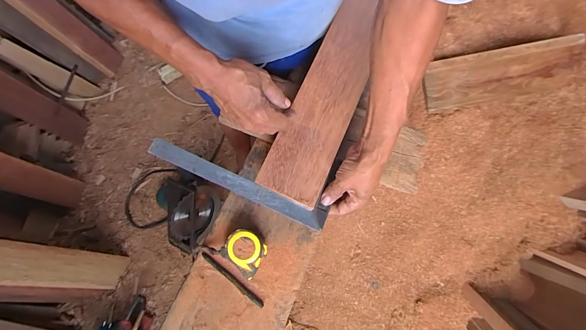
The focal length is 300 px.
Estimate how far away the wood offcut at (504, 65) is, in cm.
72.4
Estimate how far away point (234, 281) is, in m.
0.507
